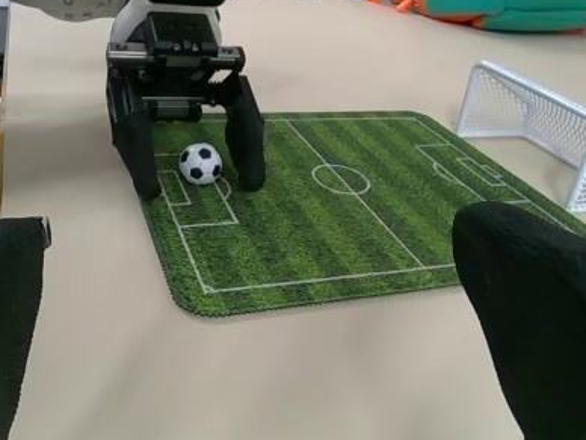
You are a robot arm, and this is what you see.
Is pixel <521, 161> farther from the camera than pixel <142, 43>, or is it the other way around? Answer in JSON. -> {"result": "pixel <521, 161>"}
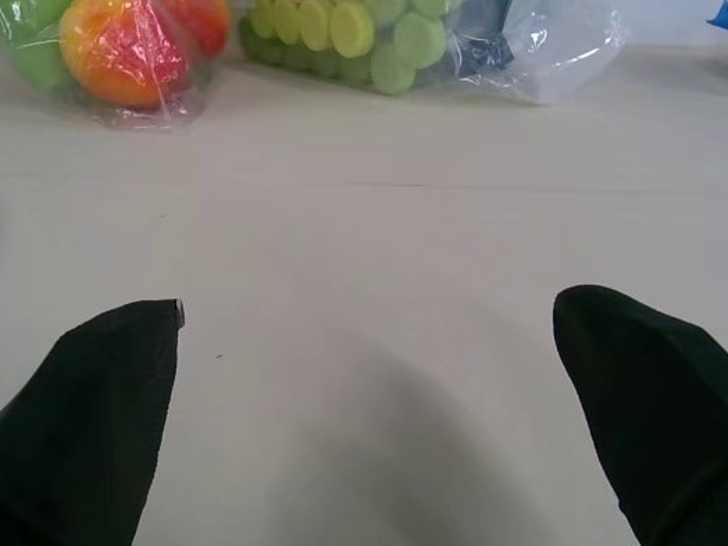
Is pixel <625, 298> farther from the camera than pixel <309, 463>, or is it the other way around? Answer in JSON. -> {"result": "pixel <309, 463>"}
